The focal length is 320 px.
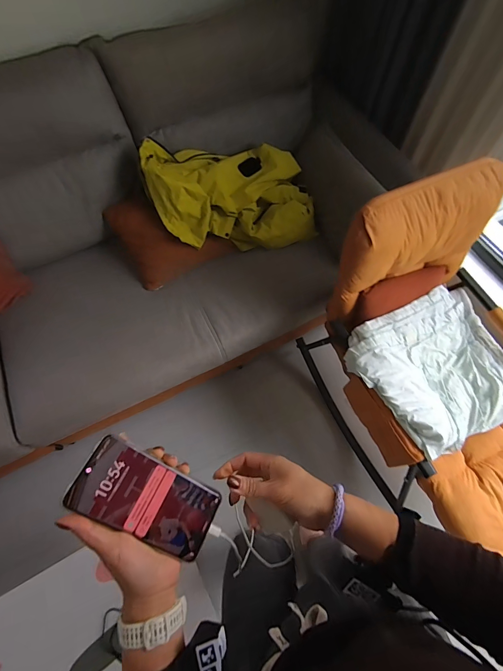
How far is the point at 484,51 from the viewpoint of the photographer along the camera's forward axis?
96.8 centimetres

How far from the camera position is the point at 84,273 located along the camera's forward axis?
125.5 cm

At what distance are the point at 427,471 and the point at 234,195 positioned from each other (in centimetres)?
110.5

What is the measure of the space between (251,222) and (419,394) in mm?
829

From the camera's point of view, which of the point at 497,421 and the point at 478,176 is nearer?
the point at 478,176

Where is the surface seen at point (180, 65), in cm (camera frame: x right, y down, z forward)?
(-24.0, -91.1, 108.5)

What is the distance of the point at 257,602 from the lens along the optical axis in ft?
2.106

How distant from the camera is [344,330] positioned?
1.071 meters

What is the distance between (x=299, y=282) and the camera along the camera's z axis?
1259mm

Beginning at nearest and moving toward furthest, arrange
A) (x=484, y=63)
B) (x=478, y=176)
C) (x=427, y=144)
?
(x=478, y=176), (x=484, y=63), (x=427, y=144)

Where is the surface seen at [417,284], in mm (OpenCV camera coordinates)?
(558, -170, 1080)

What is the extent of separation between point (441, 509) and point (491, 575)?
0.769 m

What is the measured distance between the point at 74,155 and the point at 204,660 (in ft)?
4.439

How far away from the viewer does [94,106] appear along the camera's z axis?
3.523ft

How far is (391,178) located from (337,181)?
0.195 m

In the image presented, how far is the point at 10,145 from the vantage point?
1.015m

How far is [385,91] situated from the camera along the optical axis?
123.3 cm

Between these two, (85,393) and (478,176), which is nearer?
(478,176)

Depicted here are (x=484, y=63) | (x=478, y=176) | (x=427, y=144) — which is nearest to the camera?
(x=478, y=176)

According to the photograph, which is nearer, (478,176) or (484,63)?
(478,176)

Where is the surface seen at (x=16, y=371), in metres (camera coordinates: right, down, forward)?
(-0.807, 0.125, 1.106)

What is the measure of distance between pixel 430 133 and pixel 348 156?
0.314 metres

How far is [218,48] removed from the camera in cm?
109.8
